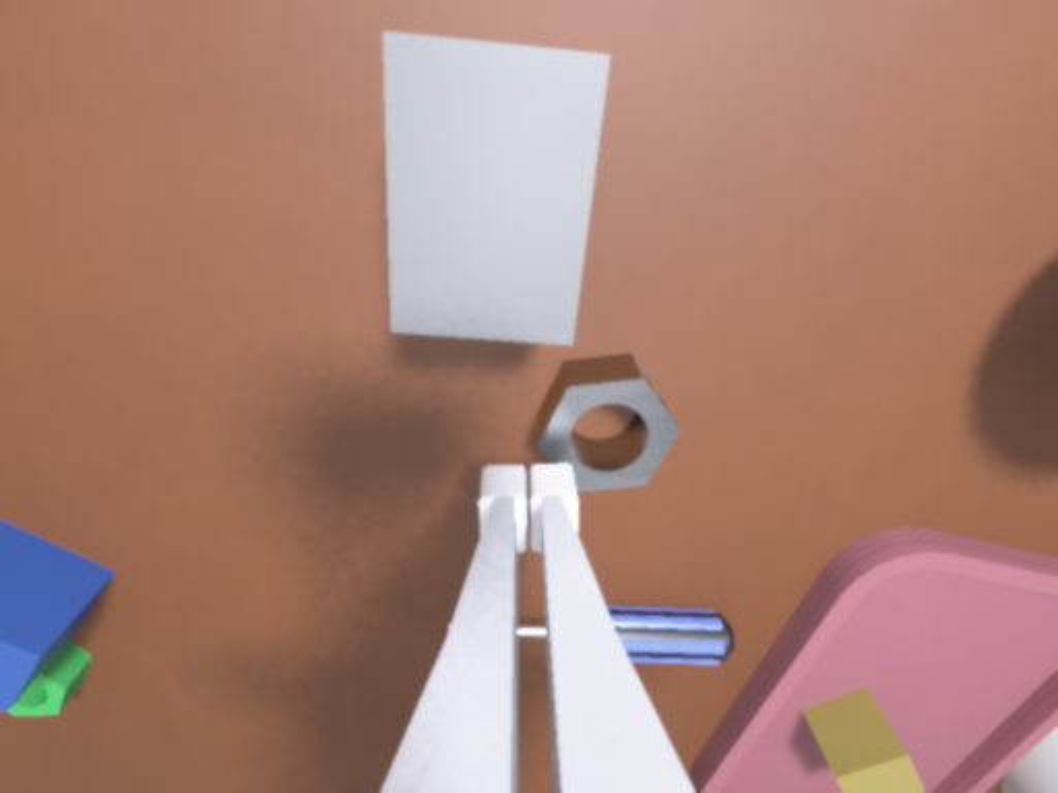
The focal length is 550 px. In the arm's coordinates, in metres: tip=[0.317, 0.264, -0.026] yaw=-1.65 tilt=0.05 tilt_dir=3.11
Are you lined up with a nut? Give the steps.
Nut: at (620, 449)
Going straight down, the gripper lands at: (526, 439)
Error right in the picture ≈ 0.026 m
Error up in the picture ≈ 0.000 m
Picture right, in the arm's axes = (cos(yaw), sin(yaw)) = (cos(-1.65), sin(-1.65)) = (-0.079, -0.997)
Picture up, in the arm's axes = (-sin(yaw), cos(yaw)) = (0.997, -0.079)
Move = error right × picture right + error up × picture up = 0.026 × (-0.079, -0.997) + 0.000 × (0.997, -0.079) = (-0.002, -0.026) m
Target = tip + move = (0.317, 0.264) + (-0.002, -0.026) = (0.315, 0.238) m
Length of the move = √((-0.002)² + (-0.026)²) = 0.026 m
Lined up (within 0.02 m)? 0.026 ≥ 0.02, so no
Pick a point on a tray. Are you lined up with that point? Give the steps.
Tray: at (912, 659)
Going straight down, the gripper lands at: (526, 439)
Error right in the picture ≈ 0.140 m
Error up in the picture ≈ -0.098 m
Picture right, in the arm's axes = (cos(yaw), sin(yaw)) = (cos(-1.65), sin(-1.65)) = (-0.079, -0.997)
Picture up, in the arm's axes = (-sin(yaw), cos(yaw)) = (0.997, -0.079)
Move = error right × picture right + error up × picture up = 0.140 × (-0.079, -0.997) + (-0.098) × (0.997, -0.079) = (-0.109, -0.132) m
Target = tip + move = (0.317, 0.264) + (-0.109, -0.132) = (0.208, 0.132) m
Length of the move = √((-0.109)² + (-0.132)²) = 0.171 m
Lined up (within 0.02 m)? 0.171 ≥ 0.02, so no
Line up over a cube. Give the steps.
Cube: at (862, 746)
Going straight down, the gripper lands at: (526, 439)
Error right in the picture ≈ 0.117 m
Error up in the picture ≈ -0.118 m
Picture right, in the arm's axes = (cos(yaw), sin(yaw)) = (cos(-1.65), sin(-1.65)) = (-0.079, -0.997)
Picture up, in the arm's axes = (-sin(yaw), cos(yaw)) = (0.997, -0.079)
Move = error right × picture right + error up × picture up = 0.117 × (-0.079, -0.997) + (-0.118) × (0.997, -0.079) = (-0.127, -0.107) m
Target = tip + move = (0.317, 0.264) + (-0.127, -0.107) = (0.190, 0.157) m
Length of the move = √((-0.127)² + (-0.107)²) = 0.166 m
Lined up before the move (within 0.02 m)? 0.166 ≥ 0.02, so no
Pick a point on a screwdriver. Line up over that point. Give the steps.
Screwdriver: at (664, 635)
Going straight down, the gripper lands at: (526, 439)
Error right in the picture ≈ 0.044 m
Error up in the picture ≈ -0.069 m
Picture right, in the arm's axes = (cos(yaw), sin(yaw)) = (cos(-1.65), sin(-1.65)) = (-0.079, -0.997)
Picture up, in the arm's axes = (-sin(yaw), cos(yaw)) = (0.997, -0.079)
Move = error right × picture right + error up × picture up = 0.044 × (-0.079, -0.997) + (-0.069) × (0.997, -0.079) = (-0.072, -0.038) m
Target = tip + move = (0.317, 0.264) + (-0.072, -0.038) = (0.245, 0.226) m
Length of the move = √((-0.072)² + (-0.038)²) = 0.081 m
Lined up before the move (within 0.02 m)? 0.081 ≥ 0.02, so no
